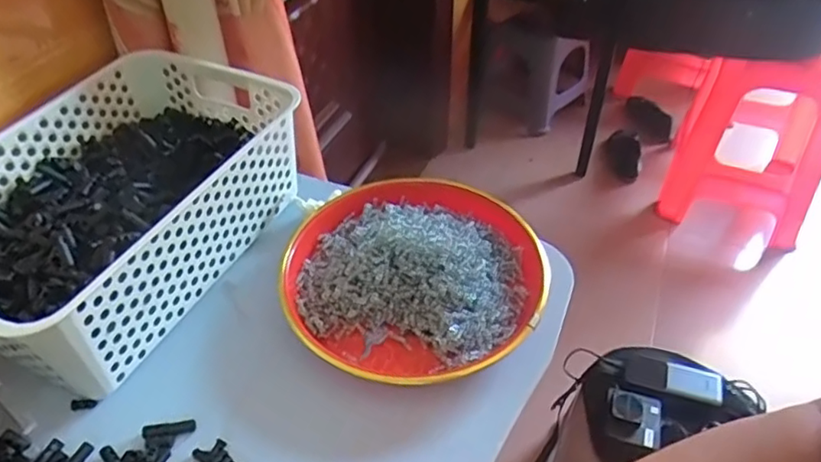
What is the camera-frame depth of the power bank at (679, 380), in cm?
87.7
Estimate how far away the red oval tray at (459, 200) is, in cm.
51.9
